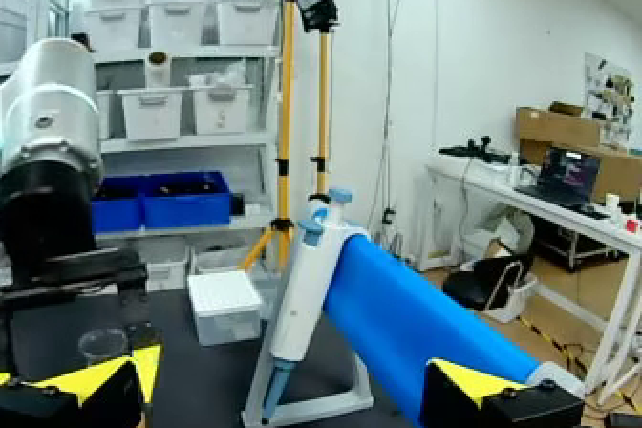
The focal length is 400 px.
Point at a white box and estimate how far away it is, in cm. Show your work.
Position in the image: (226, 302)
Endpoints: (194, 312), (260, 301)
Size in pixels = √((260 − 194)² + (312 − 301)²) = 67 px
Real size ≈ 10.2 cm
Distance from the camera = focal length × real size ÷ size in pixels = 400 × 10.2 ÷ 67 = 60.9 cm
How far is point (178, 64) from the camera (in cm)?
199.9
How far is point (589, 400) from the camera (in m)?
1.28
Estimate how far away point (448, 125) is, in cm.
272.5
